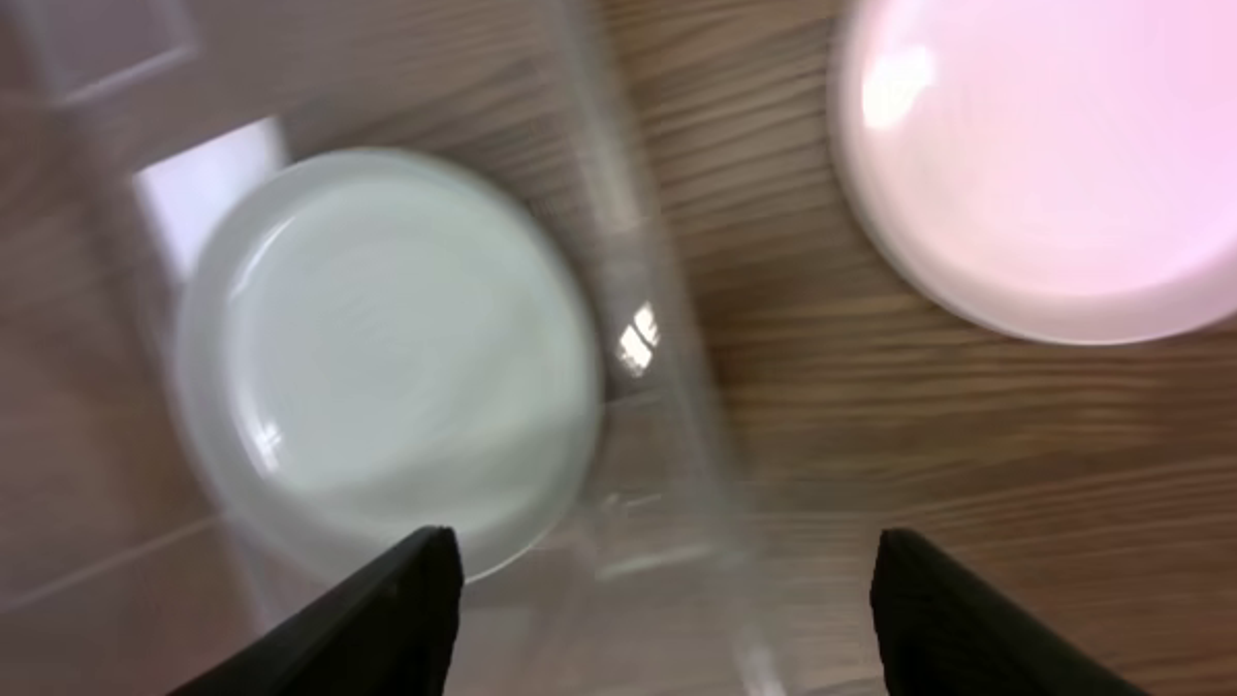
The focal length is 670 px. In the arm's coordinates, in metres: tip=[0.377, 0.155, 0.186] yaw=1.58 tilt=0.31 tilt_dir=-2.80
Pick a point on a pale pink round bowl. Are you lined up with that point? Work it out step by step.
Pale pink round bowl: pixel (1081, 87)
Going straight down, the gripper lands at: (704, 340)
Error right in the picture ≈ 0.142 m
Error up in the picture ≈ 0.102 m
Picture right, in the arm's axes = (cos(yaw), sin(yaw)) = (cos(1.58), sin(1.58)) = (-0.009, 1.000)
Picture up, in the arm's axes = (-sin(yaw), cos(yaw)) = (-1.000, -0.009)
Move = error right · picture right + error up · picture up = 0.142 · (-0.009, 1.000) + 0.102 · (-1.000, -0.009) = (-0.103, 0.141) m
New position = tip + move = (0.377, 0.155) + (-0.103, 0.141) = (0.274, 0.296) m
Distance to move = √((-0.103)² + 0.141²) = 0.175 m
Lined up (within 0.02 m)? 0.175 ≥ 0.02, so no
